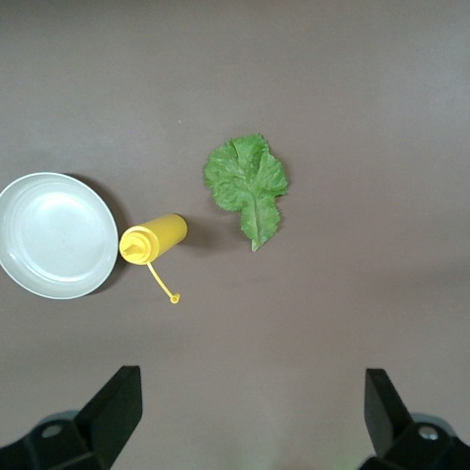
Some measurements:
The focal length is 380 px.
Input: Printed on a clear overhead transparency and flipped over, which side of the green lettuce leaf at (245, 178) would the yellow squeeze bottle at (144, 242) show up on, right or left?
Output: right
Input: If the frame were rotated by one half-turn, where would the green lettuce leaf at (245, 178) sit relative to the yellow squeeze bottle at (144, 242), right or left?
Output: left
